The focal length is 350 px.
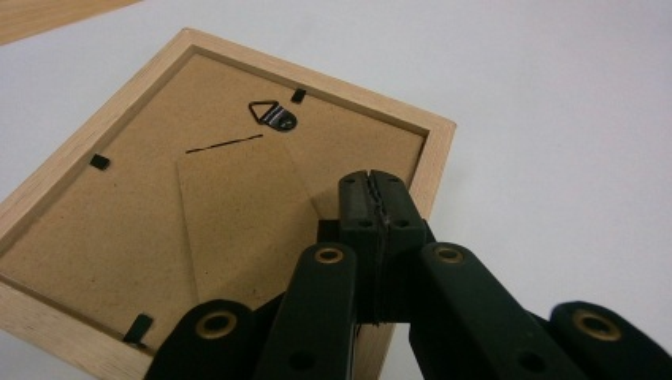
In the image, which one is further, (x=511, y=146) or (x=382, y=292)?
(x=511, y=146)

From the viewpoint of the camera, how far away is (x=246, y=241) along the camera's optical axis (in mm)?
107

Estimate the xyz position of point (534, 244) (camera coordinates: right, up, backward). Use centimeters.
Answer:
(8.3, -2.3, -14.3)

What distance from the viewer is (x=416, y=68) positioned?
0.190 m

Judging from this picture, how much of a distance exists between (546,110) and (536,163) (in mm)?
39

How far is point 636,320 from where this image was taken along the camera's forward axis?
131mm

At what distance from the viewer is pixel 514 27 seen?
0.216 m

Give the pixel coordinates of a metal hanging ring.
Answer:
[273, 116]

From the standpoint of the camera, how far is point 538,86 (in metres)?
0.191

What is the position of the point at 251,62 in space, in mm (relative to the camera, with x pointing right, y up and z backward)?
(-40, 60, -161)

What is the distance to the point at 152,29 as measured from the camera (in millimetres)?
189

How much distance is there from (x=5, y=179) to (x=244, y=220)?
109 millimetres

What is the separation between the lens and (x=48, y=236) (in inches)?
4.10

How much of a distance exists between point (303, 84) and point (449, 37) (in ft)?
0.349

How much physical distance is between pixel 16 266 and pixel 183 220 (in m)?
0.046

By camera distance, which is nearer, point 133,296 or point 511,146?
point 133,296

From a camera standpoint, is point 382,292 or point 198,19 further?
point 198,19

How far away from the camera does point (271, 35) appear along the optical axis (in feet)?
0.639
